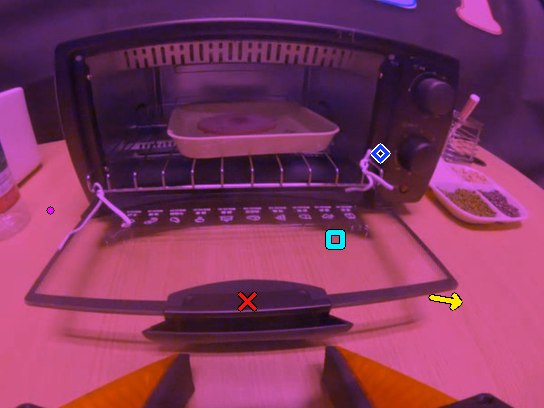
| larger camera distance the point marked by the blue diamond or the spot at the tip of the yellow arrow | the point marked by the blue diamond |
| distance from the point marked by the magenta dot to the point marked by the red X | 30.4 cm |
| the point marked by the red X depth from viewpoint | 14.7 cm |
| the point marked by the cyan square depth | 27.1 cm |
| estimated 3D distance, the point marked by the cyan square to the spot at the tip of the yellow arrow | 13.8 cm |
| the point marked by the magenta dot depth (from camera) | 28.9 cm |
